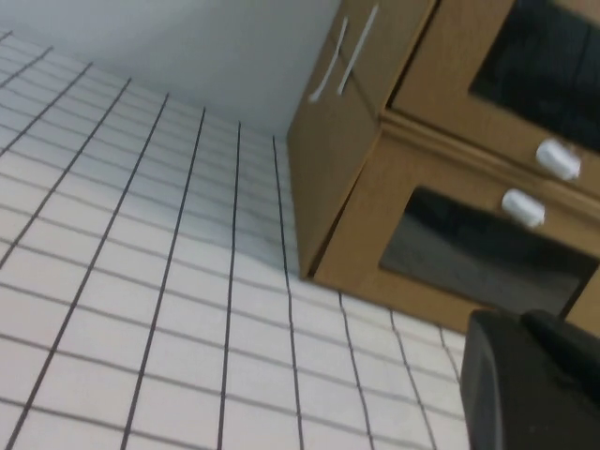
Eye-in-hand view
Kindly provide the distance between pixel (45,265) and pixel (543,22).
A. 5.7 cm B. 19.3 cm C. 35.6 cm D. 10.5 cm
C. 35.6 cm

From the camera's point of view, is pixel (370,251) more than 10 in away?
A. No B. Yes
B. Yes

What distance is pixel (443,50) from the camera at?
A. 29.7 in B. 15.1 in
B. 15.1 in

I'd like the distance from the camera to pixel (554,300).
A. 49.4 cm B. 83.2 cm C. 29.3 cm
A. 49.4 cm

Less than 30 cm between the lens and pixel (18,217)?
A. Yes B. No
B. No

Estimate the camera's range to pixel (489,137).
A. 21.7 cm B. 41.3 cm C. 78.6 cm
B. 41.3 cm

